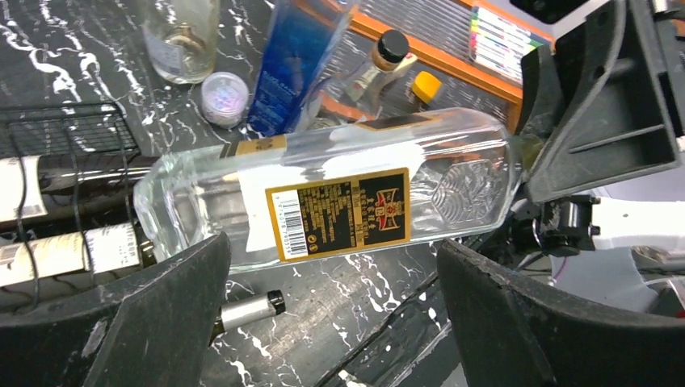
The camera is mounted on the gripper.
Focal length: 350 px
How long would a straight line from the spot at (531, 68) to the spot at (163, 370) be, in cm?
About 28.8 cm, straight-line.
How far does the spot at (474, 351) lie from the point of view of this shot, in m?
Roughly 0.107 m.
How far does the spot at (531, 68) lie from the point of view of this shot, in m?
0.255 m from the camera.
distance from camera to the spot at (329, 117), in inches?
Looks like 21.2 in.
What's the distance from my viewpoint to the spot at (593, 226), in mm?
The spot at (593, 226) sits about 479 mm away.
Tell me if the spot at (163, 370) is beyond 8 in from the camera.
No.
